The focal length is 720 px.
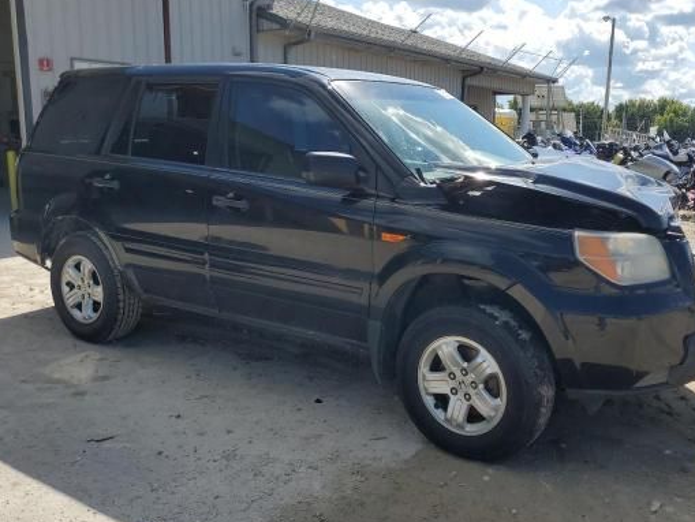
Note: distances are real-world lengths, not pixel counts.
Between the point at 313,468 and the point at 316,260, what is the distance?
1.06m

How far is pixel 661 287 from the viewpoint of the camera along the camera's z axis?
3.07 m

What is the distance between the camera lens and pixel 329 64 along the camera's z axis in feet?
47.3

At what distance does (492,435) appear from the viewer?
3278mm

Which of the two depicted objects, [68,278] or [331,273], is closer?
[331,273]

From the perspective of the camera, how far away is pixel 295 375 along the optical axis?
4.54 m

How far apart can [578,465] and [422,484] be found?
0.79m

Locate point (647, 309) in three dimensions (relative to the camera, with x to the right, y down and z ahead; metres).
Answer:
(1.29, 0.21, 3.01)

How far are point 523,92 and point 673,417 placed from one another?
20236mm

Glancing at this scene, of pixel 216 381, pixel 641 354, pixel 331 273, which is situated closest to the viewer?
pixel 641 354

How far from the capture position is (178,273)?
4.47 metres

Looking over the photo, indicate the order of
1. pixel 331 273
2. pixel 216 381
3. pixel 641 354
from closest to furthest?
1. pixel 641 354
2. pixel 331 273
3. pixel 216 381

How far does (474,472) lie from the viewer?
10.8 ft

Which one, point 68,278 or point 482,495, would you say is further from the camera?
point 68,278

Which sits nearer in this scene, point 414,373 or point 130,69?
point 414,373

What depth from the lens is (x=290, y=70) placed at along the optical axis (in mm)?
4087

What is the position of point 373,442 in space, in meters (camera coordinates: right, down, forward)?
(0.13, 0.92, 3.64)

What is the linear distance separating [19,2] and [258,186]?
23.5ft

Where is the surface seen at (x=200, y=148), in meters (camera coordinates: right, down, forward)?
(-0.89, -0.68, 4.37)

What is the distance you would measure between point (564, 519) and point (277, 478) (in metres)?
1.27

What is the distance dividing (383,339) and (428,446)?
57 centimetres

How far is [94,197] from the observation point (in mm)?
4849

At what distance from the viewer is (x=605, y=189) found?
321cm
